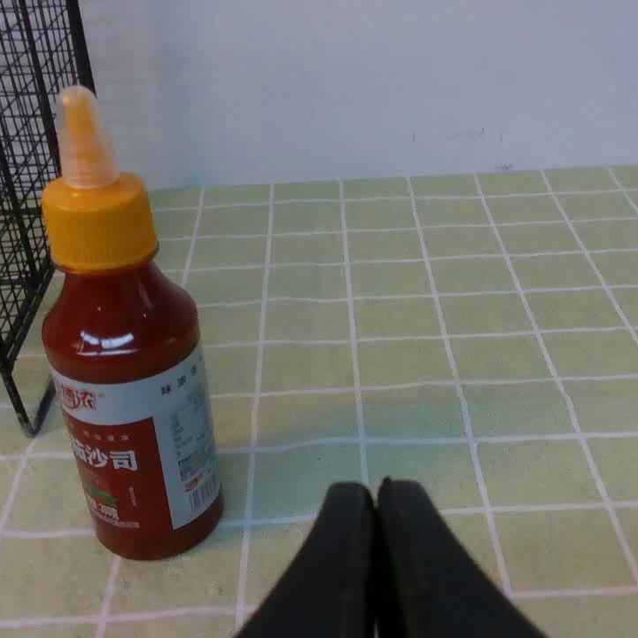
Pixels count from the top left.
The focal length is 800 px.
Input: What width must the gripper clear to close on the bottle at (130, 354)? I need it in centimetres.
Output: 5.1 cm
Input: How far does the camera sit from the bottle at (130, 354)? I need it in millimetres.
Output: 257 mm
